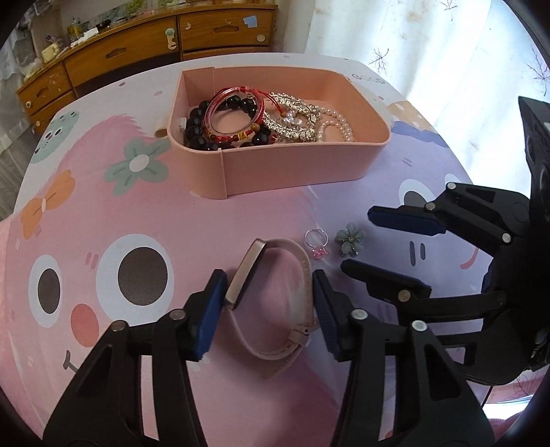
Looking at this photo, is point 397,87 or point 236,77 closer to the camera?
point 236,77

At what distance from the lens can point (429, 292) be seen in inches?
3.48

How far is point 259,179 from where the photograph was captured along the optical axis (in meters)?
0.149

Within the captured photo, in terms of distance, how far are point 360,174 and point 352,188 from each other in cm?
1.5

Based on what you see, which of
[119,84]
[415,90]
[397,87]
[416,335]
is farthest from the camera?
[397,87]

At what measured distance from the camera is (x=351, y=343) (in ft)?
0.209

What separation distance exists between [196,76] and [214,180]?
0.426 feet

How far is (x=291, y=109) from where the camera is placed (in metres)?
0.203

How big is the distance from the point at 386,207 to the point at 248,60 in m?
0.321

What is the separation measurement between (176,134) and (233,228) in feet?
0.270

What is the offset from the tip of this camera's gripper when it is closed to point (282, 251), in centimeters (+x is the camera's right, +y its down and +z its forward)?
(0.8, -1.0, 1.2)

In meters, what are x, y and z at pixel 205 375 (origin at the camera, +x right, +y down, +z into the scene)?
(-0.040, 0.100, 0.099)

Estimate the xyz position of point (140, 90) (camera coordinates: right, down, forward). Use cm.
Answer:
(-19.1, -18.4, 22.8)

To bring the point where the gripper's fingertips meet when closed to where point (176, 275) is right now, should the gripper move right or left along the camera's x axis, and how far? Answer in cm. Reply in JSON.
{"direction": "left", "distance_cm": 6.2}

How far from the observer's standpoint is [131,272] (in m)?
0.123

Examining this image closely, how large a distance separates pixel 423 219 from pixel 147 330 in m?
0.165

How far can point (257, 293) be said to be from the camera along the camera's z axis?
0.128 meters

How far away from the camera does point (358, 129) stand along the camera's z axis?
195 millimetres

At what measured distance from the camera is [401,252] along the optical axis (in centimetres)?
15.2

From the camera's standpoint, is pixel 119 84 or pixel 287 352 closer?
pixel 287 352

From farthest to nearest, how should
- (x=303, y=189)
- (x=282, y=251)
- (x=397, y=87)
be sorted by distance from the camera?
(x=397, y=87)
(x=303, y=189)
(x=282, y=251)

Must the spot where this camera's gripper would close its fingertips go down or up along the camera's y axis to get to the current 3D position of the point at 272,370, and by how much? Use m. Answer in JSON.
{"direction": "down", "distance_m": 0.061}

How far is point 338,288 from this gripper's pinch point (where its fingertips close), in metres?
0.050

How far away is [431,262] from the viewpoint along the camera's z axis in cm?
14.9

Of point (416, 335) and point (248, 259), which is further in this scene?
point (248, 259)

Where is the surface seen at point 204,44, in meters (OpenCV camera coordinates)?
(-0.238, -0.624, 0.553)

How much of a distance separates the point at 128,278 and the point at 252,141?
14.6cm
